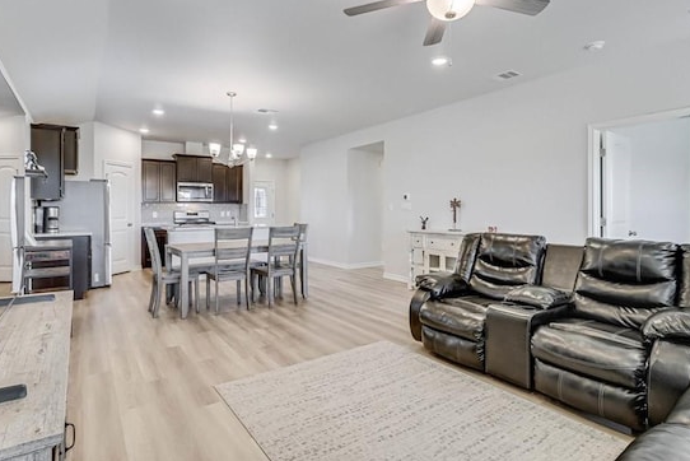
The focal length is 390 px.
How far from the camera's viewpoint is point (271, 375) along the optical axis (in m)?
2.97

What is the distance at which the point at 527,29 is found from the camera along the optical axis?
3348mm

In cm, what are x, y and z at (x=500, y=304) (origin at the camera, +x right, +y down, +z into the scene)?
(118, 56, 294)

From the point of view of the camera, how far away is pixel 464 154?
223 inches

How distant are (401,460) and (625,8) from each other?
3.63 m

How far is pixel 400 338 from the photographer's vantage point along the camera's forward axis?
3.82m

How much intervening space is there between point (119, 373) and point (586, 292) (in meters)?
3.57

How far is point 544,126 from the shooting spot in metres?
4.68

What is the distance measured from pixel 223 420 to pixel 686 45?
497cm

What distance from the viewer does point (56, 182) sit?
19.2 feet

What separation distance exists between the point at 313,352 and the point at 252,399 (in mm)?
914

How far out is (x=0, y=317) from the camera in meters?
1.80

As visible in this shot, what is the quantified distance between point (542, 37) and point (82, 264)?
6.15 meters

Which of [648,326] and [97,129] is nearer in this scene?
[648,326]

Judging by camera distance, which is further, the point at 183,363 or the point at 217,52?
the point at 217,52

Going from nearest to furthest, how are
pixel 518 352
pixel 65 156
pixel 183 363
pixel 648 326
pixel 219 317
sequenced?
1. pixel 648 326
2. pixel 518 352
3. pixel 183 363
4. pixel 219 317
5. pixel 65 156

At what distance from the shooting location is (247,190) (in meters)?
9.96

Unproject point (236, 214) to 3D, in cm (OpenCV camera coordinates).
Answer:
(-280, -42, 1005)

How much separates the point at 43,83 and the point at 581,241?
6.57 meters

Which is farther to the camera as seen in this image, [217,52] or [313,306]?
[313,306]

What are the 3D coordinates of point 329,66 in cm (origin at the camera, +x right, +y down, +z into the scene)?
(-17, -181, 423)

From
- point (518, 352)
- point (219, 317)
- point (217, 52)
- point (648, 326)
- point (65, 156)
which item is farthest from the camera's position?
point (65, 156)

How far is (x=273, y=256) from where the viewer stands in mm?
5244
